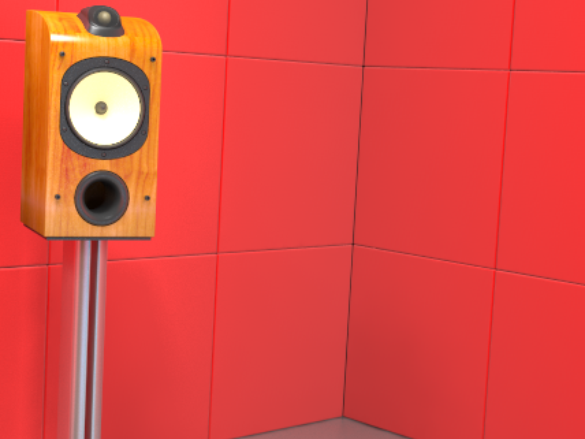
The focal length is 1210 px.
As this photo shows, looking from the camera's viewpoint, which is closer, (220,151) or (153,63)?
(153,63)

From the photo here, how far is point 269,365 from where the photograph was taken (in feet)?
10.7

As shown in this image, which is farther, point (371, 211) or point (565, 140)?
point (371, 211)

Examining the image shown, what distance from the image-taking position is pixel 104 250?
7.32 feet

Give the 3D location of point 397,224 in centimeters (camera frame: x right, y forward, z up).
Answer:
(28, 331, -1)

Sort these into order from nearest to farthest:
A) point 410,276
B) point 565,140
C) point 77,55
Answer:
point 77,55, point 565,140, point 410,276

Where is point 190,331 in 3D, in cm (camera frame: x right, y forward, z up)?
(-26, 306, -28)

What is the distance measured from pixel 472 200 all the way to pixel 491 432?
0.60 metres

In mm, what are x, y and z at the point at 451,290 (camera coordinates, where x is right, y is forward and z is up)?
(416, 3178, -186)

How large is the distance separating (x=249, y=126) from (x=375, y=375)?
802 millimetres

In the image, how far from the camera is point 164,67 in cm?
291

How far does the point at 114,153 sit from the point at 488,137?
1225mm

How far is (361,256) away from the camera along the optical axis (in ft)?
11.2

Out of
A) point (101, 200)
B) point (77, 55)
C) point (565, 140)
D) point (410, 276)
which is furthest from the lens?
point (410, 276)

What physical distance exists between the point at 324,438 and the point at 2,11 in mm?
1420

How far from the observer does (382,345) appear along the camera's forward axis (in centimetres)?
337

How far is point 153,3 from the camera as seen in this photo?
287 centimetres

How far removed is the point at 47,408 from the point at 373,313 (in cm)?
101

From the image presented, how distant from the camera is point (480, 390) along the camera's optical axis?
10.2 ft

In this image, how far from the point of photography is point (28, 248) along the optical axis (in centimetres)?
271

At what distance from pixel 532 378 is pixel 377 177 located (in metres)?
0.71

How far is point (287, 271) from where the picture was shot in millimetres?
3268

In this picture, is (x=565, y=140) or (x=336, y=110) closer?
(x=565, y=140)
